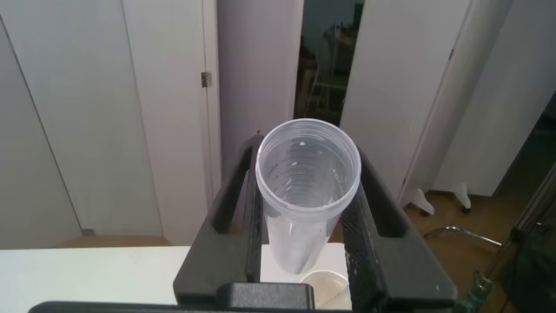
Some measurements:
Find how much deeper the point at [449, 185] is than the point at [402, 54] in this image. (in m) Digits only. 0.62
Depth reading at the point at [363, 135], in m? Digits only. 1.40
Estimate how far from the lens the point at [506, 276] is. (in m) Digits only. 1.19
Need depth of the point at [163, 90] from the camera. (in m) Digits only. 0.94
